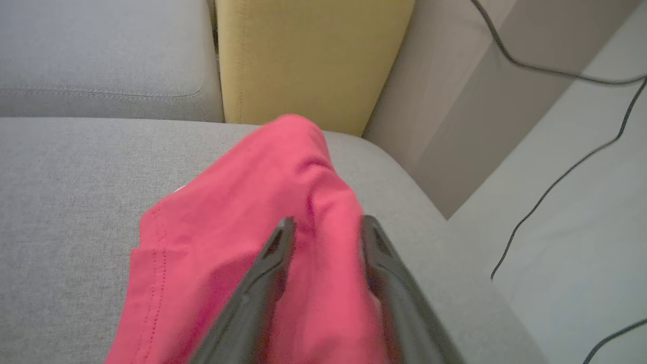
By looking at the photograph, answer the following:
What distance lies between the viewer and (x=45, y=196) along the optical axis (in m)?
0.202

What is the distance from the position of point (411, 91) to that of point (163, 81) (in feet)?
1.510

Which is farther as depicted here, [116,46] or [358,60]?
[116,46]

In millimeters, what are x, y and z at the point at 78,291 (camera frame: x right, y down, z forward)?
(-162, 74, 159)

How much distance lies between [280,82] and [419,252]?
33.5 cm

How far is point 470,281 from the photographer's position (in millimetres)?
266

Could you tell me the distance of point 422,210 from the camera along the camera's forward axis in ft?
1.112

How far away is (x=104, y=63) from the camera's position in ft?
1.434

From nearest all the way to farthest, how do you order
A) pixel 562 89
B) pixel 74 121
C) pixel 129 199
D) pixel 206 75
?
pixel 129 199
pixel 74 121
pixel 562 89
pixel 206 75

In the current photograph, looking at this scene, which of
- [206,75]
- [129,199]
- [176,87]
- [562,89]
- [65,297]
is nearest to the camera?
[65,297]

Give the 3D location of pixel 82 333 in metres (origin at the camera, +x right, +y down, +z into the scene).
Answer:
(-0.146, 0.093, 0.145)

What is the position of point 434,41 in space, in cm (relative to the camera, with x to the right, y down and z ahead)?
(18.4, -23.0, 41.1)

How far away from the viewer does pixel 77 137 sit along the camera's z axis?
26.9cm

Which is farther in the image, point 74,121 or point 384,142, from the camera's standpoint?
point 384,142

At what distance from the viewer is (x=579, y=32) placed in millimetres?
321

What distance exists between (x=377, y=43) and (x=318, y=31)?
0.332 ft

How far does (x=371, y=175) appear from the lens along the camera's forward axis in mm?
378

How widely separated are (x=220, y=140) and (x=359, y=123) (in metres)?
0.284

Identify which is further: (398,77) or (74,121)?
(398,77)

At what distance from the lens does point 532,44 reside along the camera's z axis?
31.9 centimetres

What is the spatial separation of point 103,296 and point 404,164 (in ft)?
1.455

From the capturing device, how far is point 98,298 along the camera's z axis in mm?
161

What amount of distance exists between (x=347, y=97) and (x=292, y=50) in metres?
0.127
